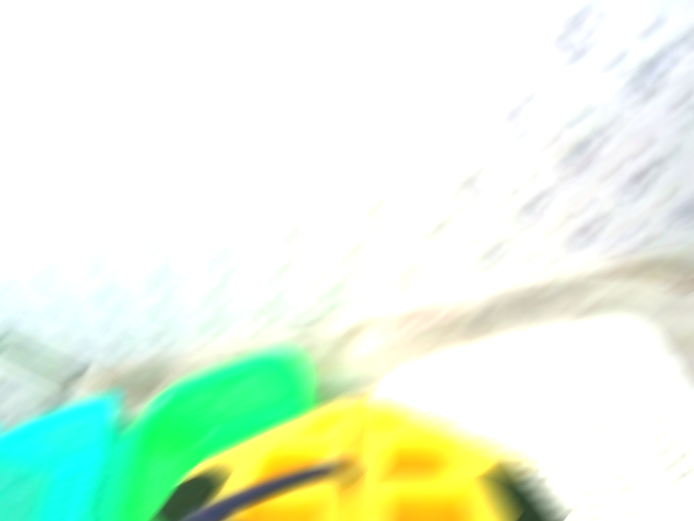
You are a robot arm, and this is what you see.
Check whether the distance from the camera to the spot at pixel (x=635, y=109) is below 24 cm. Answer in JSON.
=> {"result": false}
